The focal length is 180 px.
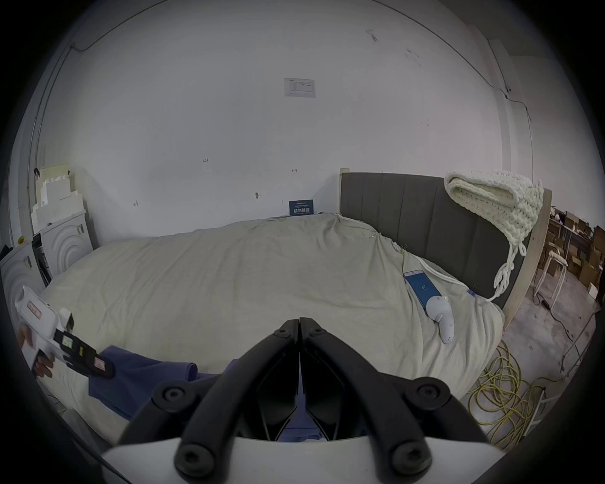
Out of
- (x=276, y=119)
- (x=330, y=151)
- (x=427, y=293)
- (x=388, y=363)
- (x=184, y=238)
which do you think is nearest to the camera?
(x=388, y=363)

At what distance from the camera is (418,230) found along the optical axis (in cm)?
54.2

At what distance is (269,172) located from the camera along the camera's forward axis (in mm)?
1146

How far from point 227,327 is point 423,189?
700mm

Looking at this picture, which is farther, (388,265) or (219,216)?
(219,216)

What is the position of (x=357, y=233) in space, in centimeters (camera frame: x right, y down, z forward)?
(25.2, -4.0, 80.9)

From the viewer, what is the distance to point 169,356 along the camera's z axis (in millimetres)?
249

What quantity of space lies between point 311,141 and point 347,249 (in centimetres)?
87.3

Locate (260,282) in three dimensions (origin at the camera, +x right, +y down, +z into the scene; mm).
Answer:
(-125, 117, 507)

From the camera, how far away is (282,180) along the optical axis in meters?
1.187

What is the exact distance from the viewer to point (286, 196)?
123.1cm

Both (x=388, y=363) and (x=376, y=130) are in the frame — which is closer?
(x=388, y=363)

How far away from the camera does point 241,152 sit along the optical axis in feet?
3.461

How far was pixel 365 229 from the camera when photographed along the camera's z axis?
0.814 meters

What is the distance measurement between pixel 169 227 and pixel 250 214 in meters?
0.635

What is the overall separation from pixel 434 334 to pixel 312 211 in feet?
3.723

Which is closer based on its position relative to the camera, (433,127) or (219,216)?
(219,216)

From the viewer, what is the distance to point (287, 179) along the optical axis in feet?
3.910

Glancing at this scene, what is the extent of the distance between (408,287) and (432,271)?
101 mm

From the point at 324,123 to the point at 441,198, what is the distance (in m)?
1.022

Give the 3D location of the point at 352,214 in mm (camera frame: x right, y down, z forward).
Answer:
(300, -171, 1045)

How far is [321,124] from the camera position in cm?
109.9

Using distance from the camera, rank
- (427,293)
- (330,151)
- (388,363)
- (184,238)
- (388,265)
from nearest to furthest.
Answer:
(388,363) → (427,293) → (388,265) → (184,238) → (330,151)
